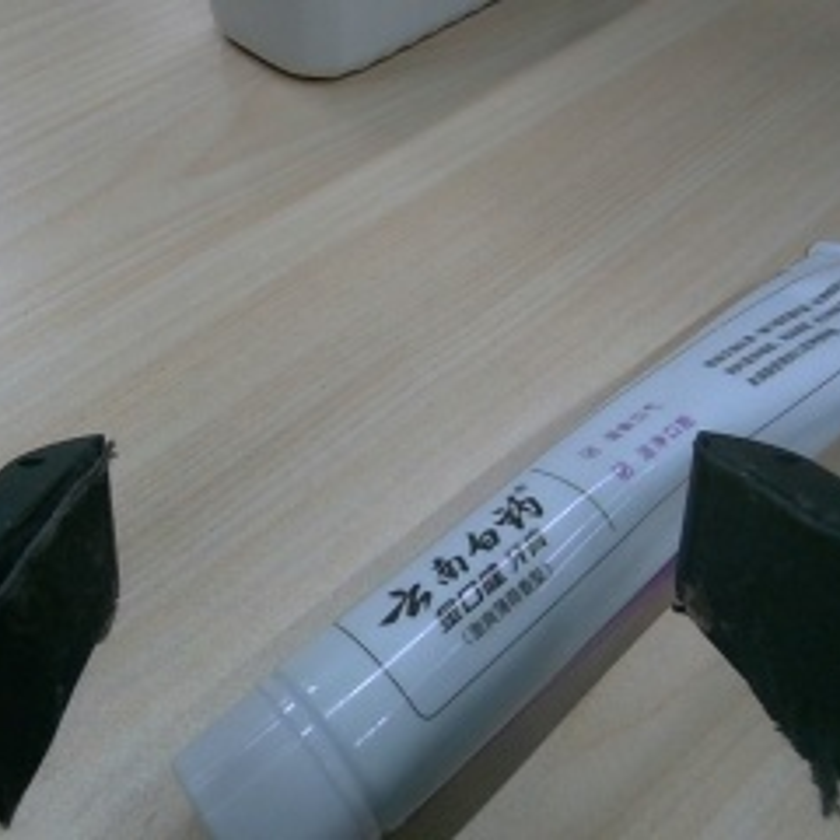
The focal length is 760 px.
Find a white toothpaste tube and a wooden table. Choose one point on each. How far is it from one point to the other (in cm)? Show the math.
White toothpaste tube: at (575, 579), depth ≈ 12.1 cm
Wooden table: at (33, 264), depth ≈ 20.2 cm
Difference in the image plane ≈ 13.7 cm
Depth difference = 20.2 − 12.1 = 8.1 cm
Total distance = √(difference in the image plane² + depth difference²) = √(13.7² + 8.1²) = 15.9 cm
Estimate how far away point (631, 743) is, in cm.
12.8
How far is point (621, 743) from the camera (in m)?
0.128
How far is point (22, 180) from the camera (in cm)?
22.4
